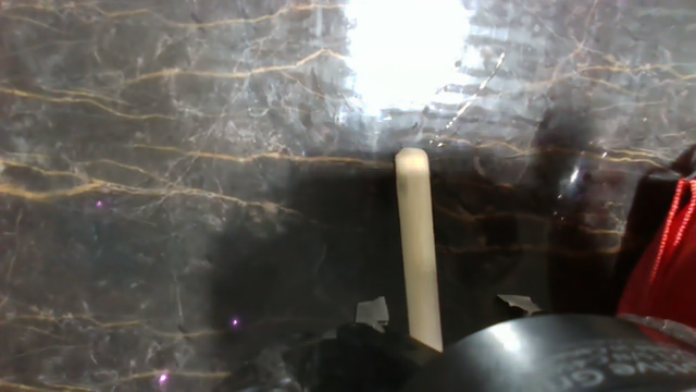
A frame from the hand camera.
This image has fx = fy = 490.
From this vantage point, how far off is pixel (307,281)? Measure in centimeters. 24 cm
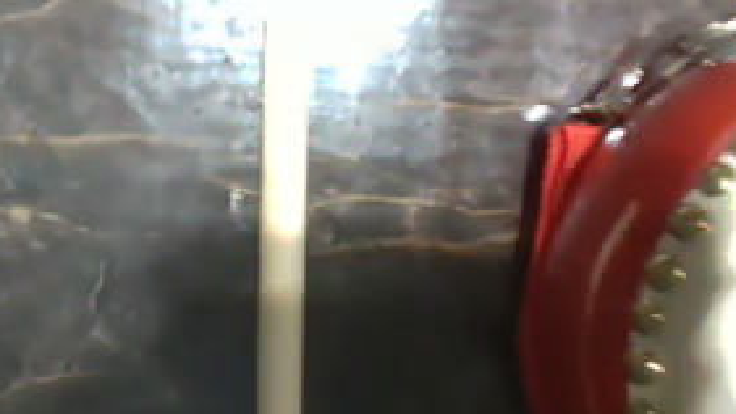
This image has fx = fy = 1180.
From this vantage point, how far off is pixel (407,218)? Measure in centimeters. 40 cm
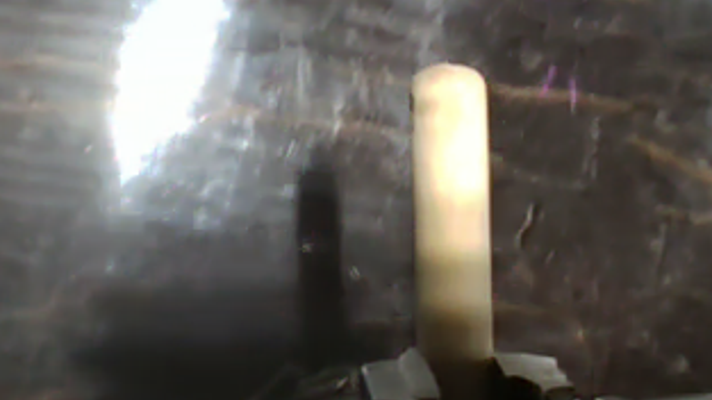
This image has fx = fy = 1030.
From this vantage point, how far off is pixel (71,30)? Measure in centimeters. 35 cm
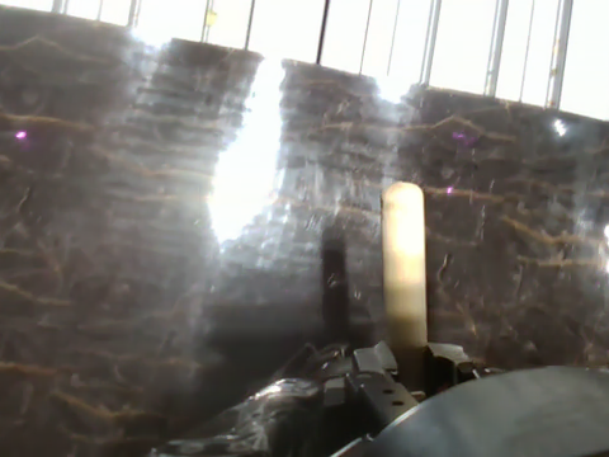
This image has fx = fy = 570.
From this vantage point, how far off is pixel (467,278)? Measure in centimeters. 37 cm
